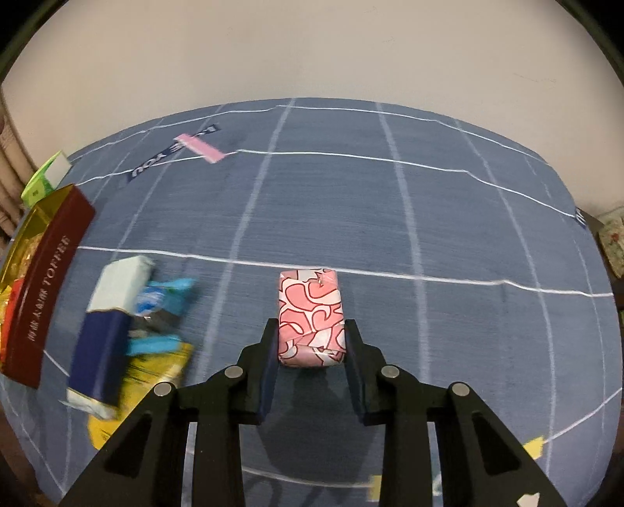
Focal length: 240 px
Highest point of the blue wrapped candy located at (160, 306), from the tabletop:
1.0 inches
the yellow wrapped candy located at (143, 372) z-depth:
4.1 inches
